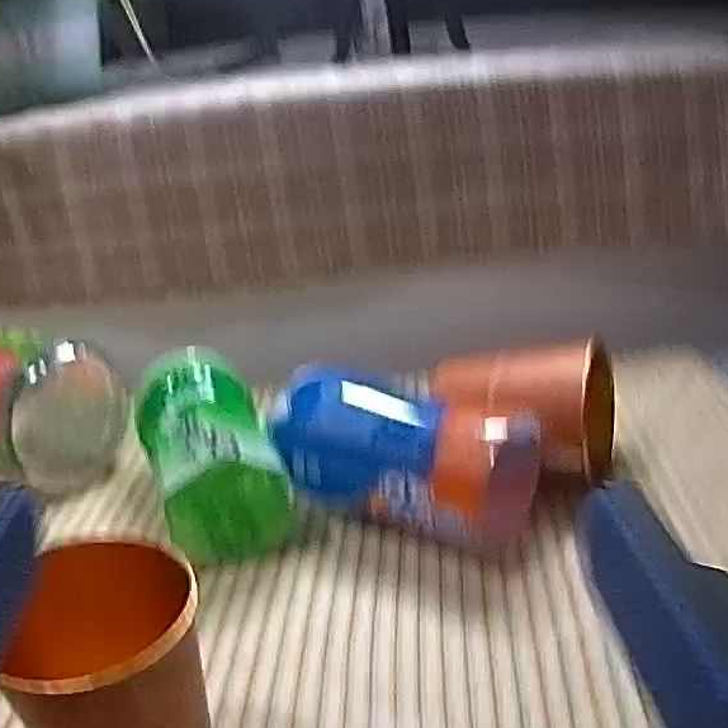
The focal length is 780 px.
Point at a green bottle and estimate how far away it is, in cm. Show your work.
Location: (225, 485)
Edges: (153, 473), (266, 437)
Size in the image = sqrt((266 - 153)**2 + (473 - 437)**2) = 119 px
Actual size ~ 5.5 cm
Depth = focal length * actual size / size in the image = 780 * 5.5 / 119 = 36.1 cm
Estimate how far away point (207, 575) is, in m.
0.341
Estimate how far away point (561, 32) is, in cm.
120.6
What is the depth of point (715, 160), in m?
0.483
